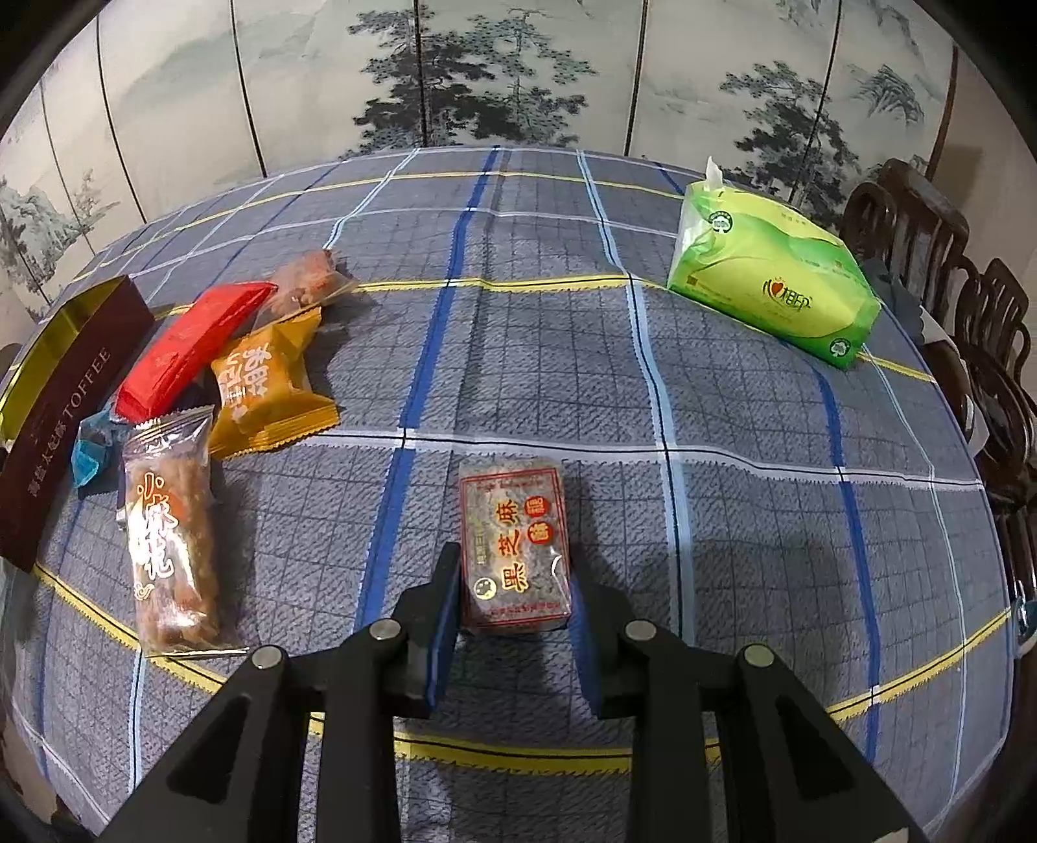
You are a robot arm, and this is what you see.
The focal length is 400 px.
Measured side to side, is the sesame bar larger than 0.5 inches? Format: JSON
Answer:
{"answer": true}
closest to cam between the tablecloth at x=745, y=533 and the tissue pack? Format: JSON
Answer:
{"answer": "tablecloth"}
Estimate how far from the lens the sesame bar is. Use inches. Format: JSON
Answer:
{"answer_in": 4.3}
